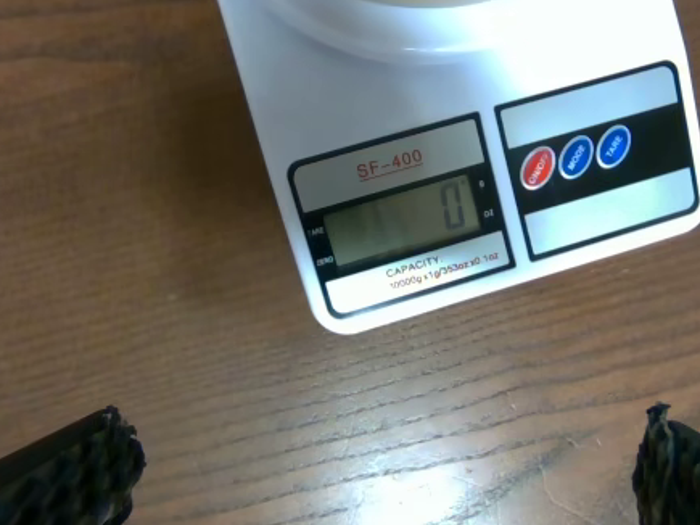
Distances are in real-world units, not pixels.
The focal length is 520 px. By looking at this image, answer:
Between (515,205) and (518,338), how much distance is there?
53 millimetres

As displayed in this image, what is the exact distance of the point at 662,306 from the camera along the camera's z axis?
0.197m

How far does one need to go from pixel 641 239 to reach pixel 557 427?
0.079 m

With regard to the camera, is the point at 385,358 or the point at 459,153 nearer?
the point at 459,153

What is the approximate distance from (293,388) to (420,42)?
130mm

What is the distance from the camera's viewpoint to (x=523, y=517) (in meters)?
0.198

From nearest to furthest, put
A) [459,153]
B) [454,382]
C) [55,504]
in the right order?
[55,504] → [459,153] → [454,382]

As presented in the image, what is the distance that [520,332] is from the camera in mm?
197

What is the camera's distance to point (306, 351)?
198mm

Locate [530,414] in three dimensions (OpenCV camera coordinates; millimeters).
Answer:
(70, 59, 197)

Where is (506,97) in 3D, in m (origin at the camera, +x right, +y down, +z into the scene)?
(0.054, -0.057, 0.176)

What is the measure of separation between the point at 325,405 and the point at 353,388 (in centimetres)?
1.2

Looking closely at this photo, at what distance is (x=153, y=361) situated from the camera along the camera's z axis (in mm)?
198

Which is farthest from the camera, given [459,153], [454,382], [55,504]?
[454,382]

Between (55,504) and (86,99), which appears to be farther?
(86,99)

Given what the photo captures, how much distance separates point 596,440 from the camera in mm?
197

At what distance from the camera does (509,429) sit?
0.198 m

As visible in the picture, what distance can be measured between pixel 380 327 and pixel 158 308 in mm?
82

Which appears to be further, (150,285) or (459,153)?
(150,285)

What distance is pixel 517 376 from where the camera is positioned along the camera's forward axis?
0.648 ft

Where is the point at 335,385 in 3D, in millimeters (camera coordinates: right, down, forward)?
(-5, 46, 198)

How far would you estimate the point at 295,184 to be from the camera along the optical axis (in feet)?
0.578

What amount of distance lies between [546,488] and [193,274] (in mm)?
158
